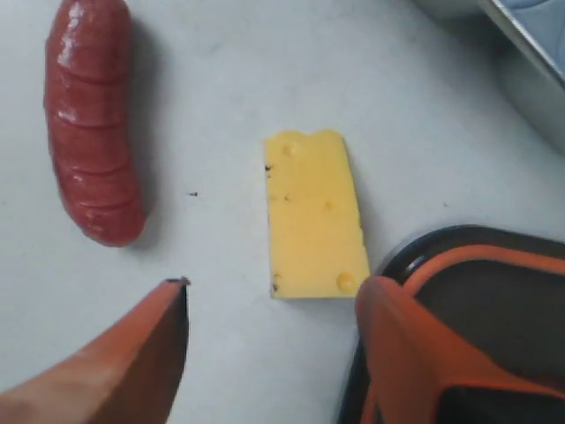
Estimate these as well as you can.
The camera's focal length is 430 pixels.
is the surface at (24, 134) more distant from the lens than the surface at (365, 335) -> Yes.
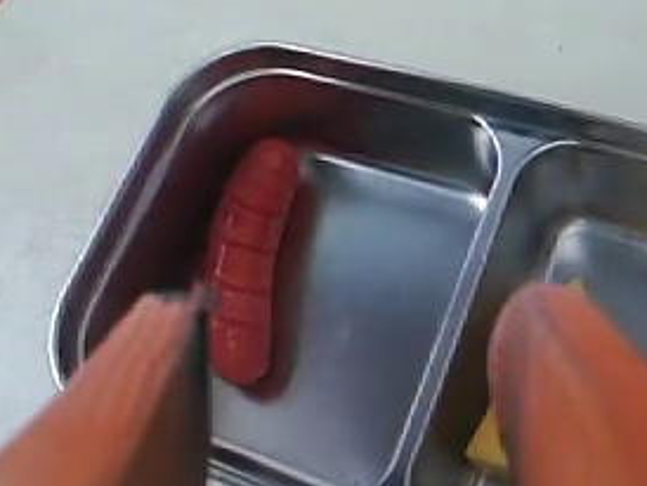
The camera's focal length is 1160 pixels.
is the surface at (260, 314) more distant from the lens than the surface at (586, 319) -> Yes.
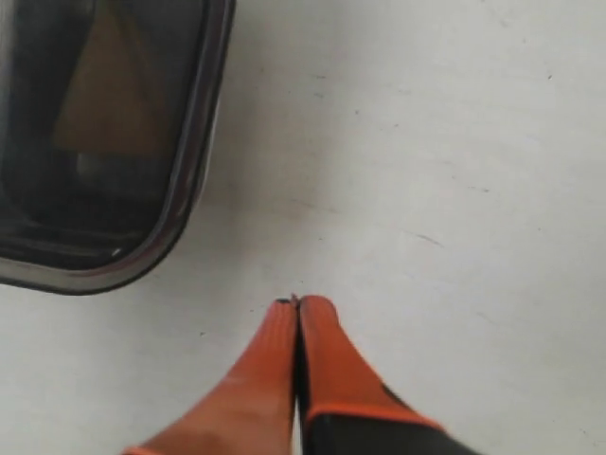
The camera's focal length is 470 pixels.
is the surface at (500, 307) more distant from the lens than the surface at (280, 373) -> Yes.
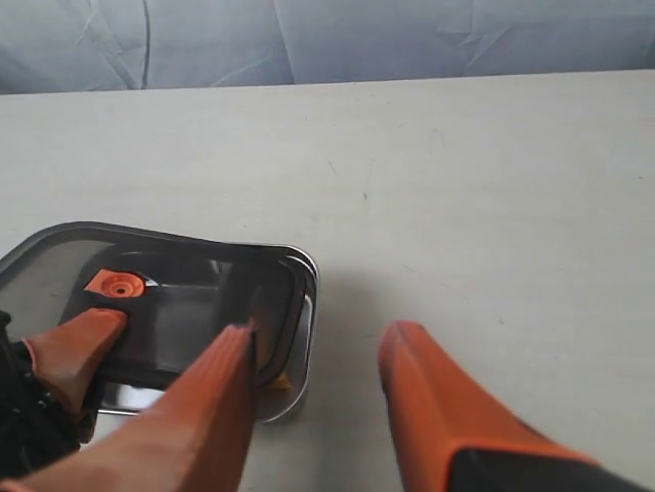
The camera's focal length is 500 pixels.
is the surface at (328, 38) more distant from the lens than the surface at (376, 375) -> Yes.
